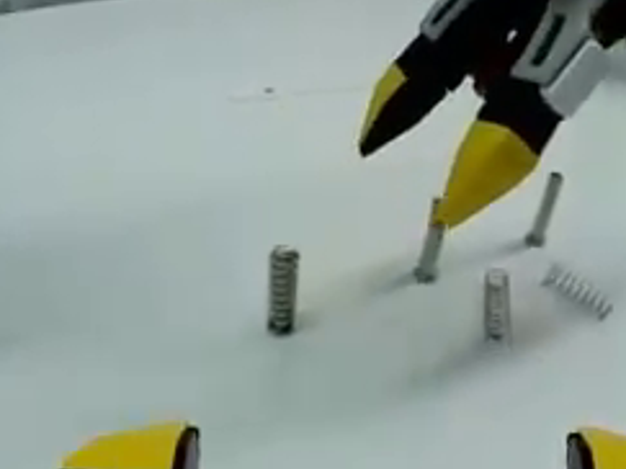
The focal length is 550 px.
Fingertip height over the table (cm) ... 12.3
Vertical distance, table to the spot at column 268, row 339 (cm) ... 0.0
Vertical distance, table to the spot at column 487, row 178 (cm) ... 12.8
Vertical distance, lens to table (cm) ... 23.0
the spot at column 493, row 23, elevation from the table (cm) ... 17.6
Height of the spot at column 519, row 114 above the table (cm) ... 15.4
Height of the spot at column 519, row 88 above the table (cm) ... 16.2
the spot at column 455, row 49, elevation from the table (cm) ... 16.0
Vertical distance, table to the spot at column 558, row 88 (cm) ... 16.7
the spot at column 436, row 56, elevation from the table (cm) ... 15.6
